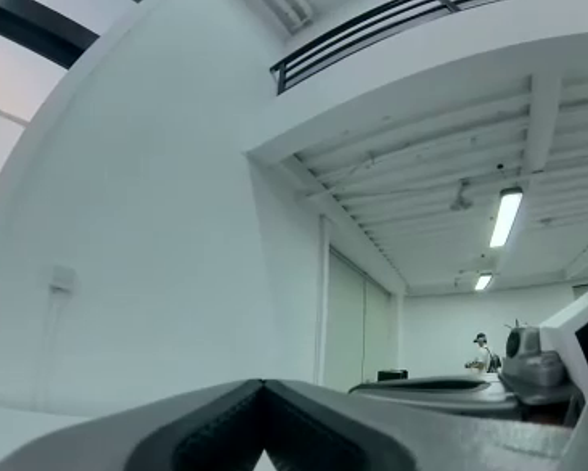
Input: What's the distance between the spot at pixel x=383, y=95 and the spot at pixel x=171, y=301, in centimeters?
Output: 152.0 centimeters
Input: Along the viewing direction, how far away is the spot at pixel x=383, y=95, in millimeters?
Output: 1238 millimeters
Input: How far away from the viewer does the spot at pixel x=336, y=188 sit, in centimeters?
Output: 238.3 centimeters
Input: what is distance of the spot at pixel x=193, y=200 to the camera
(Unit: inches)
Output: 47.5 inches
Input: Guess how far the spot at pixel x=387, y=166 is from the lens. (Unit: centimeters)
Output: 203.5 centimeters
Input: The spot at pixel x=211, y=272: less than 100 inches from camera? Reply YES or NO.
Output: YES
